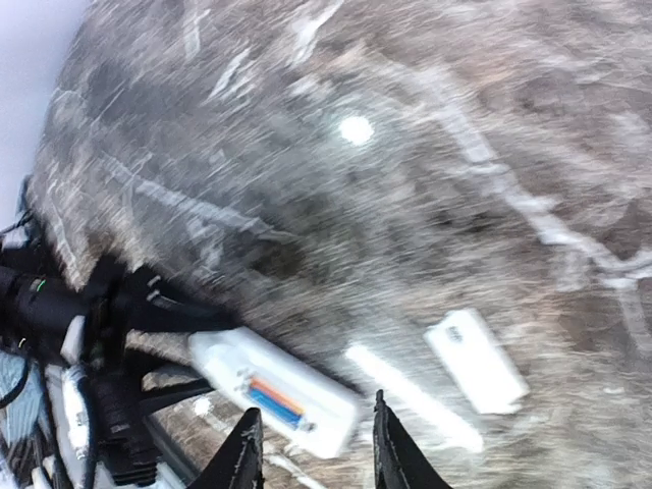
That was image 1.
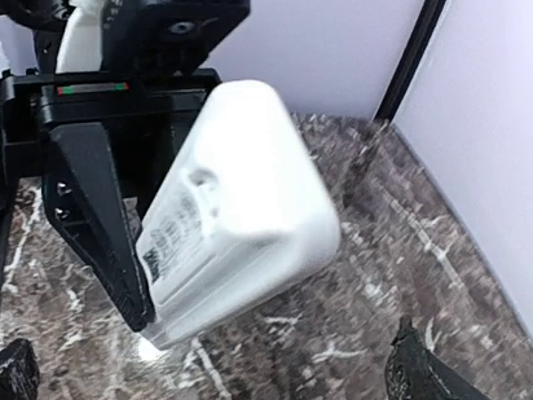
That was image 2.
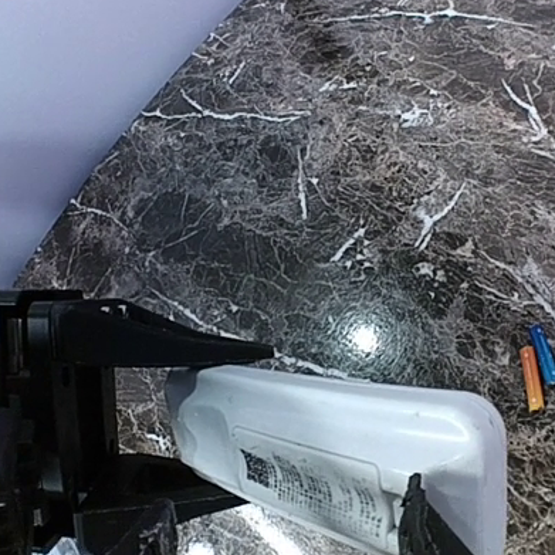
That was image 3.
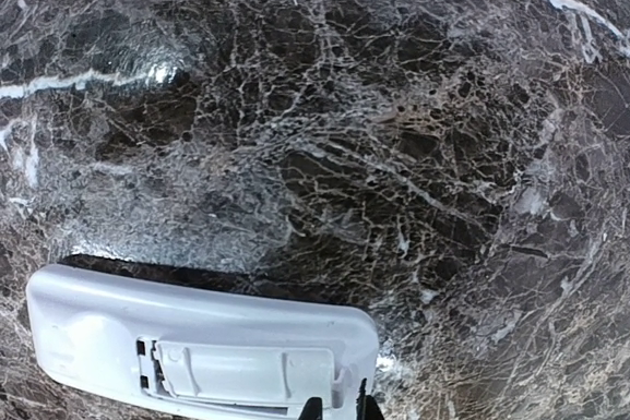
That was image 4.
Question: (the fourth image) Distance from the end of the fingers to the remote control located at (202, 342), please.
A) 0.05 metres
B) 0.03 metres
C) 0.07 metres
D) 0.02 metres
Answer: A) 0.05 metres

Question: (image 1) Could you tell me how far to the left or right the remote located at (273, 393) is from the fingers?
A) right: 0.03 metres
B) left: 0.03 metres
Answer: B) left: 0.03 metres

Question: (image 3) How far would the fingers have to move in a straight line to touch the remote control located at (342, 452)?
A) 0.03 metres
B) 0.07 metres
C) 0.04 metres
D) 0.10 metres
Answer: A) 0.03 metres

